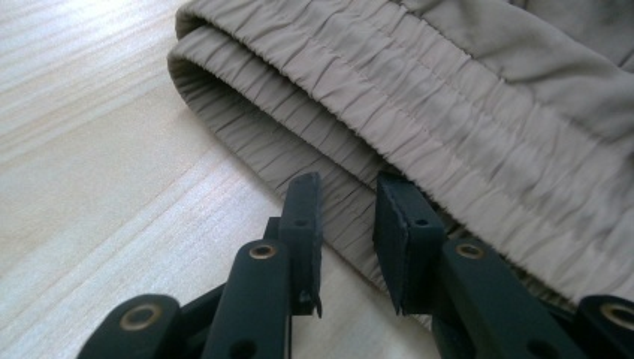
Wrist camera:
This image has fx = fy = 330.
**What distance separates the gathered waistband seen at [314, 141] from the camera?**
around 10.0 centimetres

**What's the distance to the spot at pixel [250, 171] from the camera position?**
around 10.8 centimetres

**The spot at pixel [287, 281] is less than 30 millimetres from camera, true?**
no

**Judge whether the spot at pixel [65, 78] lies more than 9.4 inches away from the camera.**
no

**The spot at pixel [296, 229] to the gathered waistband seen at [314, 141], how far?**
around 3.6 centimetres

